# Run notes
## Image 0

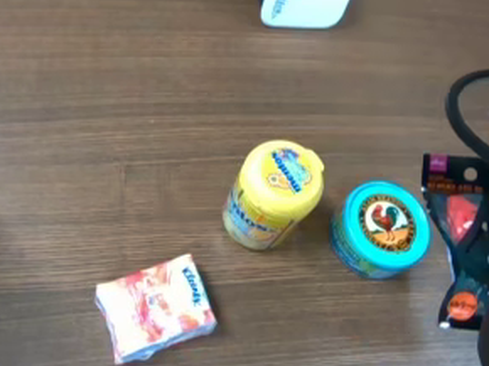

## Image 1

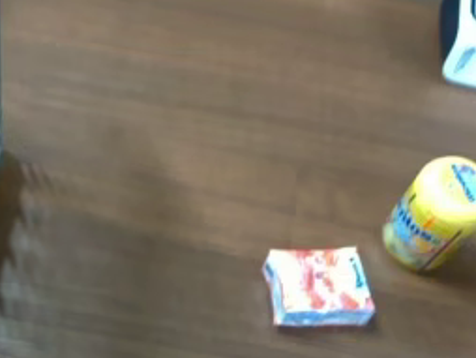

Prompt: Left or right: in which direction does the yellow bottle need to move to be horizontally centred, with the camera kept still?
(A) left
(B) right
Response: (A)

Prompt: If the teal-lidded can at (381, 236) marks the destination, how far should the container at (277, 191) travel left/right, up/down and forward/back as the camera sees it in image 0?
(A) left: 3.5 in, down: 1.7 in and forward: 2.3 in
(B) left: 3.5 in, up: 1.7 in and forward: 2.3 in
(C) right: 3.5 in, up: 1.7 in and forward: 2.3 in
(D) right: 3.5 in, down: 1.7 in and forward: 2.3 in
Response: (D)

